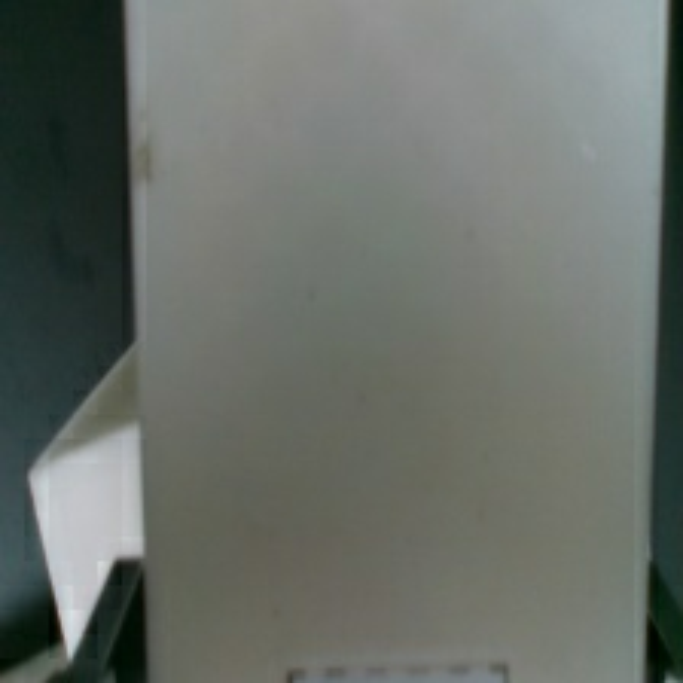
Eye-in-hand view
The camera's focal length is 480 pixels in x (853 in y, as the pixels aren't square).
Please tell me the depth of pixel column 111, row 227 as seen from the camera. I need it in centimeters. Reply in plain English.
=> The distance between the lens and pixel column 111, row 227 is 21.5 centimeters.
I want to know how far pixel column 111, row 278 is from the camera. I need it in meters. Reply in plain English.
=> The estimated depth of pixel column 111, row 278 from the camera is 0.217 meters.
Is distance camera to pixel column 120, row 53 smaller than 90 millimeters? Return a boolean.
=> False
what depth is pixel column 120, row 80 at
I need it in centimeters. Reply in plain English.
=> Looking through the camera, pixel column 120, row 80 is about 20.8 centimeters away.
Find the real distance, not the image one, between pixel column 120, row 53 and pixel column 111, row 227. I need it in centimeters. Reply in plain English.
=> The estimated distance from pixel column 111, row 227 to pixel column 120, row 53 is 4.2 centimeters.
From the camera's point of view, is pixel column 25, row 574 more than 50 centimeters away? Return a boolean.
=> False
